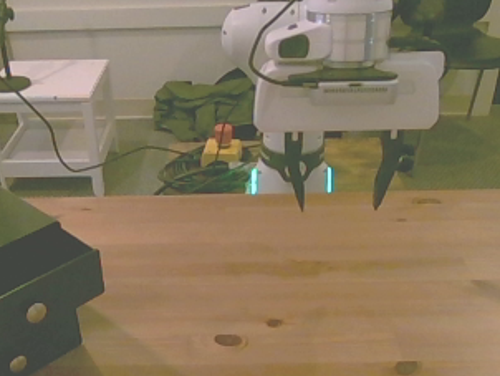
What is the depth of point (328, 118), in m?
0.694
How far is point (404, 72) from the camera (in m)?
0.666
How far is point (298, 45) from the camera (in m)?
0.649
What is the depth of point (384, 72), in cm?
66.8
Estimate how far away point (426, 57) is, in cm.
66.8
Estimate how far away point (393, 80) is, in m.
0.674
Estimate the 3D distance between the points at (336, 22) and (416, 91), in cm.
11.9
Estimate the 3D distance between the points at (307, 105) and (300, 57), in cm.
5.7
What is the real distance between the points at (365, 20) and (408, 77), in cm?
8.4
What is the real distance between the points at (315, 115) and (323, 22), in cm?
9.9
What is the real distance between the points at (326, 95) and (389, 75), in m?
0.067
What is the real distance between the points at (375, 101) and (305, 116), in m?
0.074
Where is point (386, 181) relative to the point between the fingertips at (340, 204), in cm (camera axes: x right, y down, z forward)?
4.6, -2.5, -2.9
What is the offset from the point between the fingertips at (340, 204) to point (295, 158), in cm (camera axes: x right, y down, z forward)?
-5.8, -5.0, -3.3
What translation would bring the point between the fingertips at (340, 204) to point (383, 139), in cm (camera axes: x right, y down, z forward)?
3.6, -6.8, -5.0
